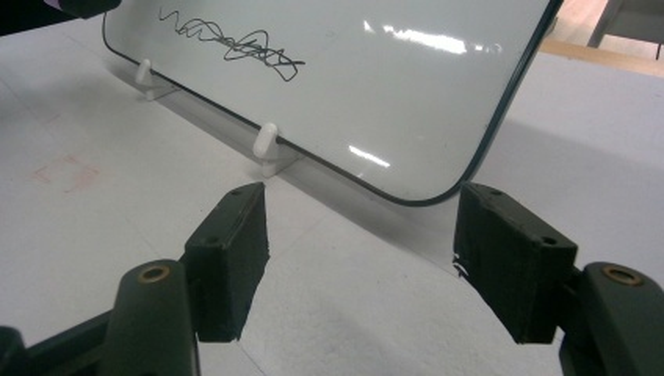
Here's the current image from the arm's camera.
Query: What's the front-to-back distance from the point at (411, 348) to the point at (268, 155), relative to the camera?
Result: Along the optical axis, the point at (268, 155) lies beyond the point at (411, 348) by 2.8 in.
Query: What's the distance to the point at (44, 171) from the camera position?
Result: The point at (44, 171) has a depth from the camera of 9.6 in.
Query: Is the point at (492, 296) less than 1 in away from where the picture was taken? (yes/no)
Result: no
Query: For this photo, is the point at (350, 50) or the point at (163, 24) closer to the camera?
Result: Of the point at (350, 50) and the point at (163, 24), the camera is closer to the point at (350, 50).
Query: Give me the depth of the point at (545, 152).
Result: Along the camera's viewing axis, the point at (545, 152) is 9.4 in out.
